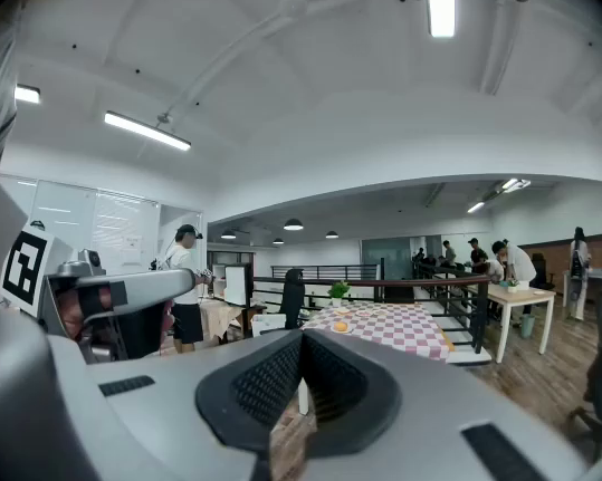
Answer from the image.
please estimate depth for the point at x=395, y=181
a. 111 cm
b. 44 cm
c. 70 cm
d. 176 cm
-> d.
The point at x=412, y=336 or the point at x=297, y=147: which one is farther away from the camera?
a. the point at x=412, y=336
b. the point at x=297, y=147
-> b.
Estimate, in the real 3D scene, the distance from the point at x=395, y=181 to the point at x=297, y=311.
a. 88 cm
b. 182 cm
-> b.
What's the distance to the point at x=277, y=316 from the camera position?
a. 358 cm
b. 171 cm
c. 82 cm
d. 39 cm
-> b.
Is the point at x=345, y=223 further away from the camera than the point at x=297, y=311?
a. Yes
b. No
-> a.
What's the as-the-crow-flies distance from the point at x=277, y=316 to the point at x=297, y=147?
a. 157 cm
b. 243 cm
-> b.
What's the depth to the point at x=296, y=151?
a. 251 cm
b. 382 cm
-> a.
